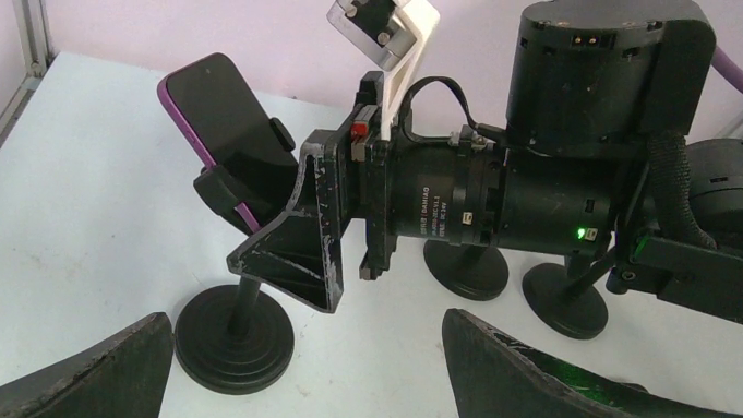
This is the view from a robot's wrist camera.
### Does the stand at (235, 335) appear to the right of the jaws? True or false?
False

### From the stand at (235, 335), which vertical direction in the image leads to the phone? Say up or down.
Up

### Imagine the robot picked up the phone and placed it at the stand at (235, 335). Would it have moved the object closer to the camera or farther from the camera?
Farther

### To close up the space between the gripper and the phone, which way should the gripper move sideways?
Left

